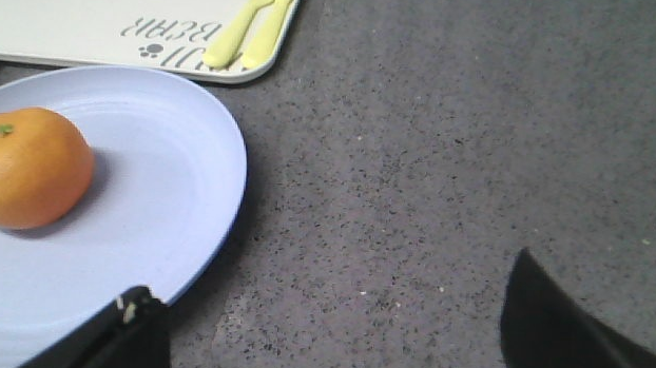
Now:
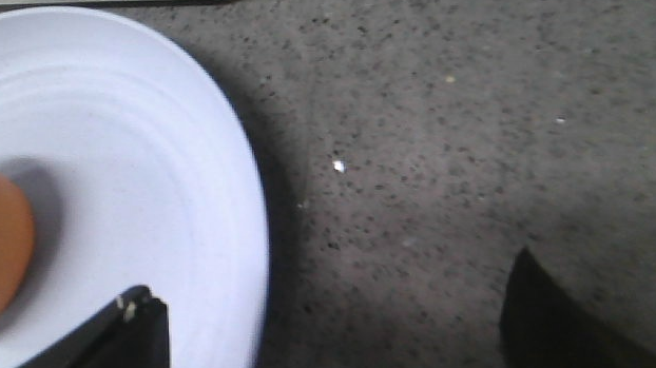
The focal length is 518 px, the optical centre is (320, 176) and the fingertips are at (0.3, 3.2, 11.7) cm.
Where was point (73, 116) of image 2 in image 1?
[125, 129]
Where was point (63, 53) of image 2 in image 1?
[131, 93]
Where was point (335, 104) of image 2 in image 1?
[292, 143]
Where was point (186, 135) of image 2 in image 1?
[200, 143]
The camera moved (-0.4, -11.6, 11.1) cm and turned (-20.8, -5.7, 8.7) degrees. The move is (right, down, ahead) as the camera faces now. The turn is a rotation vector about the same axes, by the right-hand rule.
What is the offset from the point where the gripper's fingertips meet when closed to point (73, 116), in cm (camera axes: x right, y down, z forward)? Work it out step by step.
Match in image 1: (125, 129)
Lens distortion: small
Without the rotation = (125, 129) rotated by (20.8, 5.7, -8.7) degrees = (147, -41)
Parallax in y = -41 − 116 = -157 px
Pixels from centre = -41 − 176 = -217 px
Depth = (focal length × move down − pixels from centre × move ahead) ÷ parallax = (518 × (-11.6) − (-217) × 11.1) ÷ (-157) = (-6008.8 − (-2408.7)) ÷ (-157) = -3600.1 ÷ (-157) = 22.9 cm
Right of the camera = (x − centre x) × depth ÷ focal length = (73 − 320) × 22.9 ÷ 518 = -10.9 cm
Down from the camera = (y − centre y) × depth ÷ focal length = (116 − 176) × 22.9 ÷ 518 = -2.7 cm
Offset = (right, down, depth) − fingertips = (-10.9, -2.7, 22.9) − (0.3, 3.2, 11.7) = (-11.2, -5.9, 11.2) cm
Between the fingers? no
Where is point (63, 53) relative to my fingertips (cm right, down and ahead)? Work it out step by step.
Match in image 1: (131, 93)
Lens distortion: small
Without the rotation = (131, 93) rotated by (20.8, 5.7, -8.7) degrees = (142, -84)
Parallax in y = -84 − 53 = -137 px
Pixels from centre = -84 − 176 = -260 px
Depth = (focal length × move down − pixels from centre × move ahead) ÷ parallax = (518 × (-11.6) − (-260) × 11.1) ÷ (-137) = (-6008.8 − (-2886)) ÷ (-137) = -3122.8 ÷ (-137) = 22.8 cm
Right of the camera = (x − centre x) × depth ÷ focal length = (63 − 320) × 22.8 ÷ 518 = -11.3 cm
Down from the camera = (y − centre y) × depth ÷ focal length = (53 − 176) × 22.8 ÷ 518 = -5.4 cm
Offset = (right, down, depth) − fingertips = (-11.3, -5.4, 22.8) − (0.3, 3.2, 11.7) = (-11.6, -8.6, 11.1) cm
Between the fingers? no
